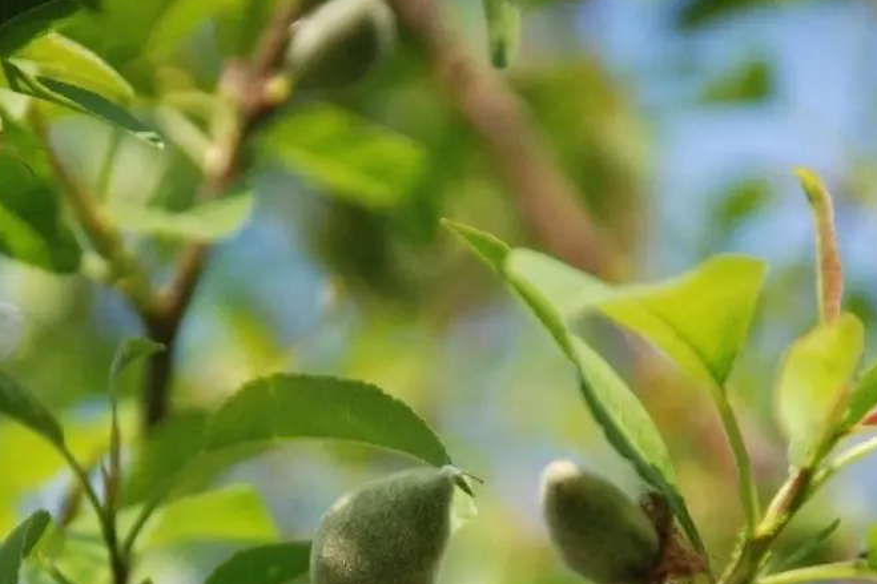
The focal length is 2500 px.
[request] How far does the camera sit from the point at (226, 502), in centimeters?
[reply] 34.8
[request] How far is the green almond fruit at (383, 551) from me, looking through this camera, in centimeters?
[reply] 28.0
[request] Work out how far the green leaf at (588, 365) is from the camera's viewpoint. In centimeters, please.
[reply] 27.8
[request] Where along the depth axis is the point at (788, 563), counting from the camera, in centimeters?
[reply] 28.0
[request] Depth estimate for the point at (656, 552), please. In centimeters, please.
[reply] 28.9
[request] In this picture, how far from the camera is the point at (596, 527), in centimeters?
[reply] 28.8
